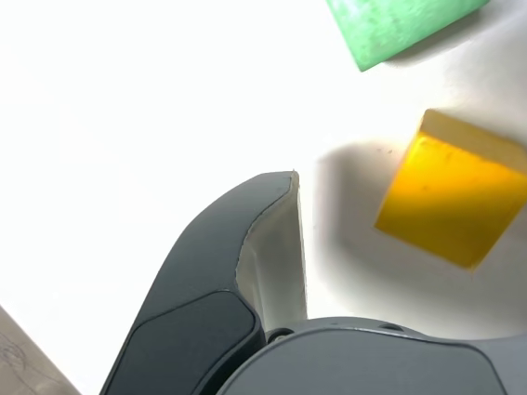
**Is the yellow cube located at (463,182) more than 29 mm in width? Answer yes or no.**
yes

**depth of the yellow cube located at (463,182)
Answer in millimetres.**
119 mm

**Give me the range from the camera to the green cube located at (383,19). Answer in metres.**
0.105 m

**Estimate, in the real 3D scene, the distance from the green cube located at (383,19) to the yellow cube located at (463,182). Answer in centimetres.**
5.7 cm

